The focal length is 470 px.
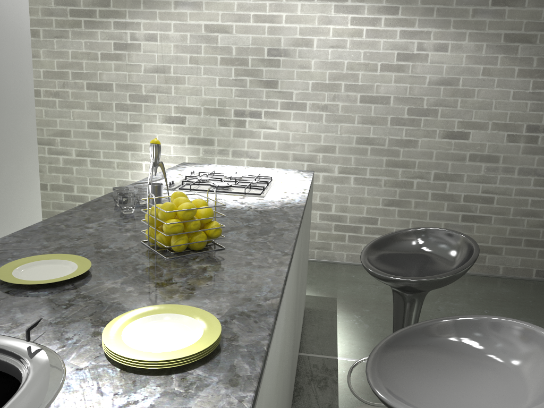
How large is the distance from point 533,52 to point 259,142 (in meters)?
2.31

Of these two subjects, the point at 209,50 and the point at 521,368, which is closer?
the point at 521,368

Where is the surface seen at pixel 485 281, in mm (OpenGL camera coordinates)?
(1818, -662, -4006)

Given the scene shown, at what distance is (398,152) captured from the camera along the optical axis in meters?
4.02

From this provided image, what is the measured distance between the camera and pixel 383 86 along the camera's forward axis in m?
3.92

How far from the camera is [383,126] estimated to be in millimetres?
3986

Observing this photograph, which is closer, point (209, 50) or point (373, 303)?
point (373, 303)

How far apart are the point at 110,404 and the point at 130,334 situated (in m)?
0.18

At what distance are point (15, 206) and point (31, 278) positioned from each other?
2191mm

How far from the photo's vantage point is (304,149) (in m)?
4.11

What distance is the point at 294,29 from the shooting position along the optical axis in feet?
12.8

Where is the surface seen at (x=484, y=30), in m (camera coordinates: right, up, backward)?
(1.68, 1.37, -3.73)

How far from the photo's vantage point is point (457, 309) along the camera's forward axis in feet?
11.3

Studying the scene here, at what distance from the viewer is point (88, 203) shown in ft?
6.41

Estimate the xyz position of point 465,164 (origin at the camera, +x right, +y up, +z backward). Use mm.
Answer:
(1628, 329, -3972)

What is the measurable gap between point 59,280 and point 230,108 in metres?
3.17

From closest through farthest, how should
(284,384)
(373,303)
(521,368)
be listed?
(521,368) < (284,384) < (373,303)

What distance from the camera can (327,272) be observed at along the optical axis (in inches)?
159

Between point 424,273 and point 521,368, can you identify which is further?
point 424,273

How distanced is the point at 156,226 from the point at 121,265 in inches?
7.9

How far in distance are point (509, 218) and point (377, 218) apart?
1.10 metres

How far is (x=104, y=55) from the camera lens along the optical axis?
4.16 meters

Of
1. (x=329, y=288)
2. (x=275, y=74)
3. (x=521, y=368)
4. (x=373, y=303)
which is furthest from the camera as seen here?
(x=275, y=74)
